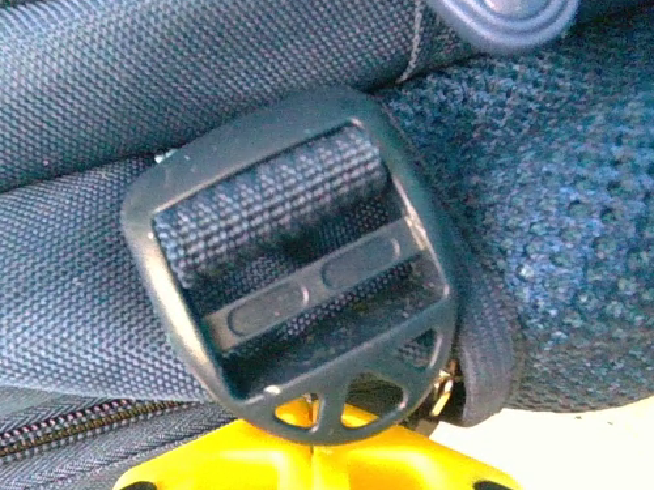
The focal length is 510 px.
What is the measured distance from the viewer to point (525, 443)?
19.7cm

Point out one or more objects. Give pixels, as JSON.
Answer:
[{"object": "dark plastic strap buckle", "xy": [291, 271]}]

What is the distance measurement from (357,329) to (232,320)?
0.017 m

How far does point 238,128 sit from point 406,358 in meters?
0.040

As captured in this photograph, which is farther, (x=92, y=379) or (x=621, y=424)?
(x=621, y=424)

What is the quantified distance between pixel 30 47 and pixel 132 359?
0.047 metres

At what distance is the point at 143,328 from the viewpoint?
0.077 meters

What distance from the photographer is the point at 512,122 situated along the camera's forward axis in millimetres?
87

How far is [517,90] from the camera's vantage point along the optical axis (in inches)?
3.40

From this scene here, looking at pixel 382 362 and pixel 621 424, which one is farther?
pixel 621 424

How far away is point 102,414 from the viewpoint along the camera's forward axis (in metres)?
0.104

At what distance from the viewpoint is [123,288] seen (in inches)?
3.02

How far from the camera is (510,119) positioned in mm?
87

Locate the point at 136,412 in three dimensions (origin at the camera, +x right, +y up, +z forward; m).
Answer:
(-0.040, -0.035, 0.105)

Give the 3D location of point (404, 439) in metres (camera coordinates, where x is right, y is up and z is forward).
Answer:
(0.011, -0.028, 0.074)

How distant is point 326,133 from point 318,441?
0.041 metres

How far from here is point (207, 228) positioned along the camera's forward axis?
64 mm
